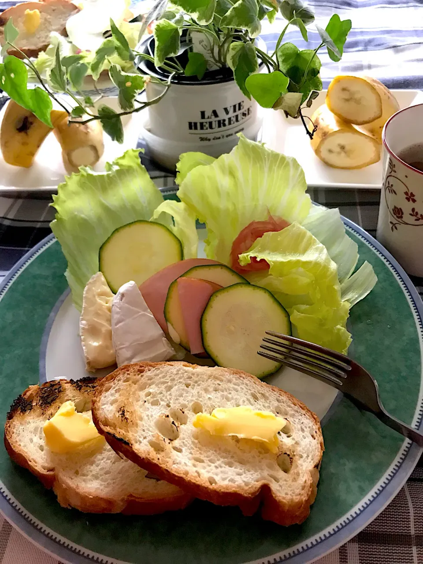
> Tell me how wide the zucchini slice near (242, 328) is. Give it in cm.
5.3 cm
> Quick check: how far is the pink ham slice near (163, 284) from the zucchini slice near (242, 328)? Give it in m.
0.062 m
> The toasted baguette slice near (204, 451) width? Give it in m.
0.071 m
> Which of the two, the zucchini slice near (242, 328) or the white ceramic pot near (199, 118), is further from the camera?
the white ceramic pot
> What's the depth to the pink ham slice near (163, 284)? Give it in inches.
18.3 in
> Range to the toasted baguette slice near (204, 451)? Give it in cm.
38.2 cm
